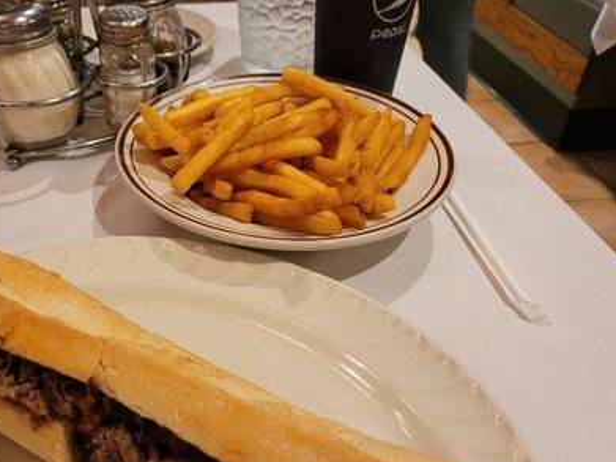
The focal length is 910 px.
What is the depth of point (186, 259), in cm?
56.5
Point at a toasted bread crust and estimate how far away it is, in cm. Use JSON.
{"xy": [191, 401], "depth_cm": 43.8}
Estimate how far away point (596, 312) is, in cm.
56.3
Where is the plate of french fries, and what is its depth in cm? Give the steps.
Pixel: (285, 160)
Edges: (115, 150), (452, 172)
Span in pixels = sqrt((452 - 115)^2 + (172 - 150)^2) = 338 px
Physical span ≈ 21.8 cm
Distance = focal length * physical span / span in pixels = 910 * 21.8 / 338 = 58.7 cm
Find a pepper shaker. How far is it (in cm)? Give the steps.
Pixel: (125, 62)
Edges: (120, 125), (126, 7)
Span in pixels = sqrt((126 - 120)^2 + (125 - 7)^2) = 118 px
Physical span ≈ 8.7 cm
Distance = focal length * physical span / span in pixels = 910 * 8.7 / 118 = 67.1 cm
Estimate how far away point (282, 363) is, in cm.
51.5
